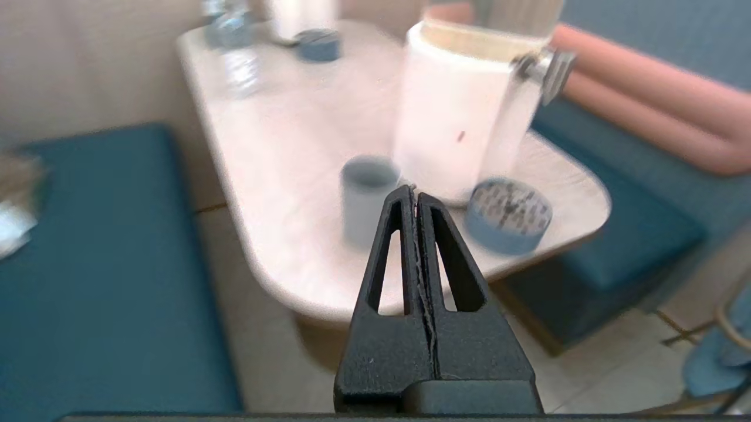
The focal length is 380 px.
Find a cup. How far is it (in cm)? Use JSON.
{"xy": [365, 196], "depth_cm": 46.5}
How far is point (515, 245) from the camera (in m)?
0.541
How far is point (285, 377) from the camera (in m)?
1.141
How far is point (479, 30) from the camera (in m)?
0.469
